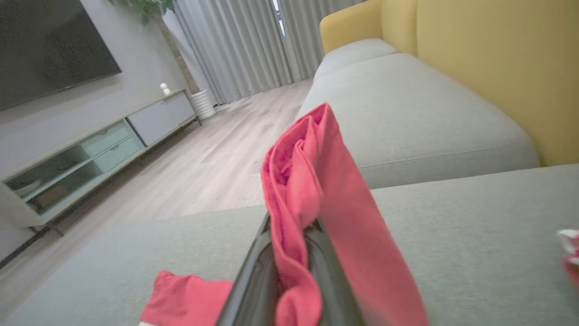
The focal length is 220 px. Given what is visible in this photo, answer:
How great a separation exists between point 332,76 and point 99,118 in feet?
7.23

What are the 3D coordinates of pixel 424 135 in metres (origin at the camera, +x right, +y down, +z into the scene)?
(0.276, -0.092, 0.451)

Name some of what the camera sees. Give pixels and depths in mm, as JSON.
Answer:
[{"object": "low cabinet", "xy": [90, 149], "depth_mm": 1692}]

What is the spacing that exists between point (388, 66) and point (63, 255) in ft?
6.64

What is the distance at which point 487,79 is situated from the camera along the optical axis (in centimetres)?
55.0

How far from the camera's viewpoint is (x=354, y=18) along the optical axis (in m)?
2.13

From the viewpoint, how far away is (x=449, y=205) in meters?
0.27

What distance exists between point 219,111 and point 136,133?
1519 mm

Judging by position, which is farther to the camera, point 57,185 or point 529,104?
point 57,185

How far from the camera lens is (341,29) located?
87.91 inches

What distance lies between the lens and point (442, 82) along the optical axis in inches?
25.88

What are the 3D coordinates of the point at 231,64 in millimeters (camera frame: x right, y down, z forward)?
(-909, -1819, 3462)

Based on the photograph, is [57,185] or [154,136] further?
[154,136]

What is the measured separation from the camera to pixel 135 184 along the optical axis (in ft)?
6.13

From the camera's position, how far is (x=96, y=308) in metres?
0.30

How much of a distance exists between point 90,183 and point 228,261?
81.19 inches

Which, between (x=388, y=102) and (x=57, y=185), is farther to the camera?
(x=57, y=185)

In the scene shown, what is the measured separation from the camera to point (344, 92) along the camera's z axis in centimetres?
81.3
